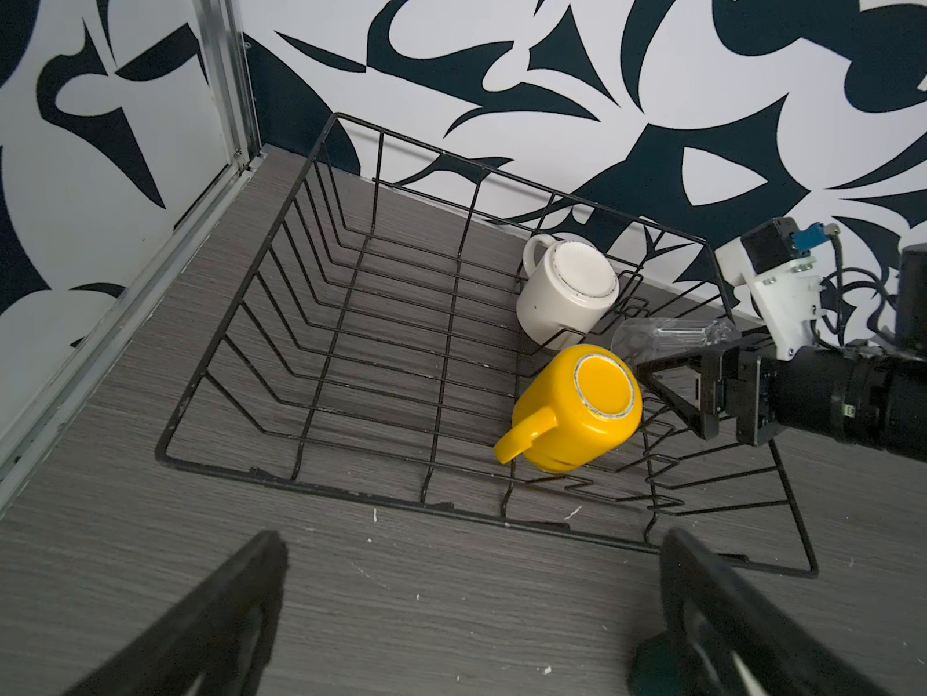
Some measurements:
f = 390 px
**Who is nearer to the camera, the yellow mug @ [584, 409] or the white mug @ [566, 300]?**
Closer: the yellow mug

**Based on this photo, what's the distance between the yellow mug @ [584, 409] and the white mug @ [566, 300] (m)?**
Approximately 0.118 m.

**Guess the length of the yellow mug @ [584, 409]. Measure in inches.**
I'd say 4.3 in.

